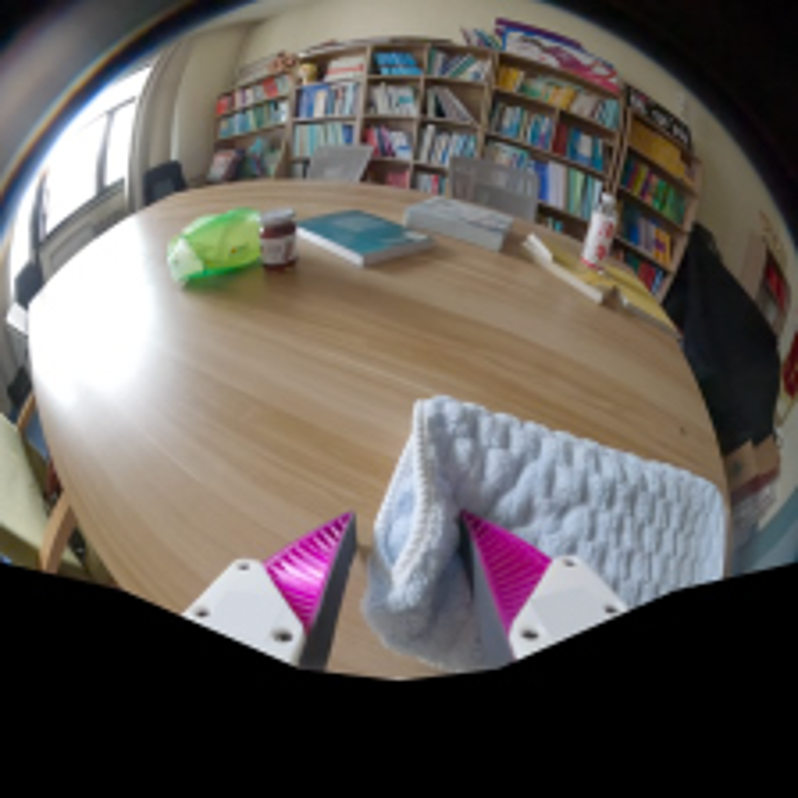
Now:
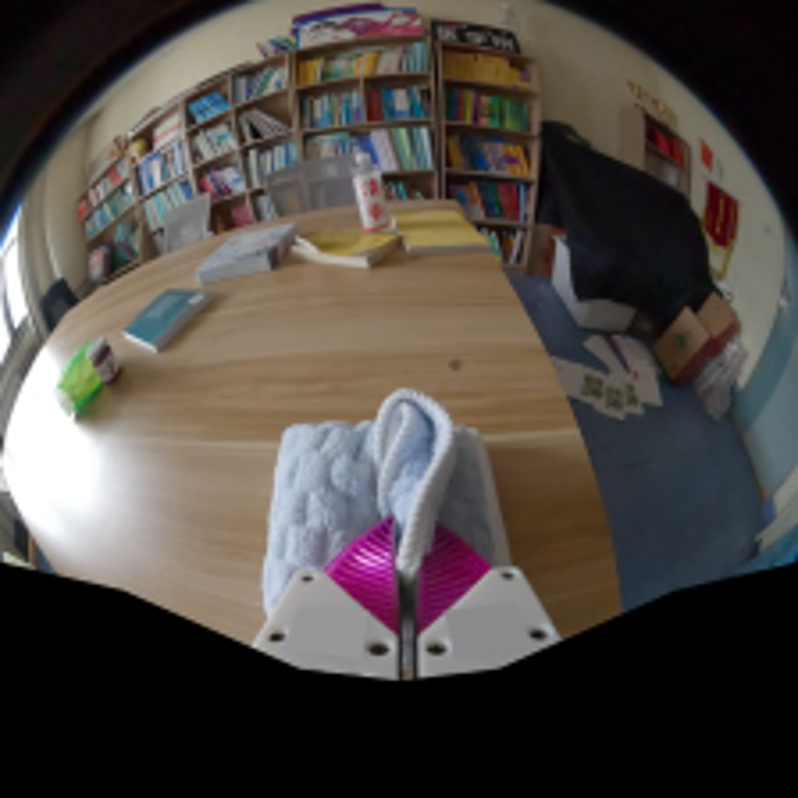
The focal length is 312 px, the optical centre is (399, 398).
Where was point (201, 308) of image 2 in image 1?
[423, 248]
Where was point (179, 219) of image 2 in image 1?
[329, 158]
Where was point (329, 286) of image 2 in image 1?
[570, 301]
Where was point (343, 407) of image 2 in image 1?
[625, 433]
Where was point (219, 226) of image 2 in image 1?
[368, 183]
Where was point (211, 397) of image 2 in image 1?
[476, 356]
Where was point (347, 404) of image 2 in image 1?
[627, 431]
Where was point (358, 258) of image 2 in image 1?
[589, 288]
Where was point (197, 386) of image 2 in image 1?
[448, 333]
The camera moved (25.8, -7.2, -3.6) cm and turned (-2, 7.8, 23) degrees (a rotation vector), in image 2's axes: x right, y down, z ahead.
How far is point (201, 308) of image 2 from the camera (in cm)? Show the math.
Same point in image 1: (423, 248)
Lens distortion: too large to triangulate
Depth ≈ 51.0 cm
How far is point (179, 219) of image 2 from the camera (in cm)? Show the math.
Same point in image 1: (329, 158)
Lens distortion: too large to triangulate
Depth ≈ 142.7 cm
